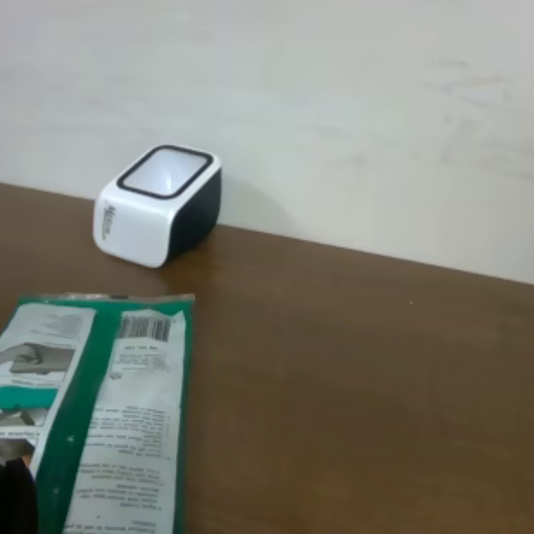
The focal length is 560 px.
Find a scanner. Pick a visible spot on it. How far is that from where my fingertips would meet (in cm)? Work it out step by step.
Where the fingertips would meet: pixel (292, 501), depth: about 9.5 cm
Scanner: pixel (158, 204), depth: about 52.5 cm
Forward = object depth - fingertip depth = 52.5 - 9.5 = 43.0 cm
Right of the fingertips: about -12.7 cm
Down from the fingertips: about -11.9 cm
Distance = sqrt(forward^2 + right^2 + down^2) = sqrt(43.0^2 + (-12.7)^2 + (-11.9)^2) = 46.4 cm
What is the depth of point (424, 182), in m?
0.58
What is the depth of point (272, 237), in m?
0.64
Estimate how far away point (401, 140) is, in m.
0.57
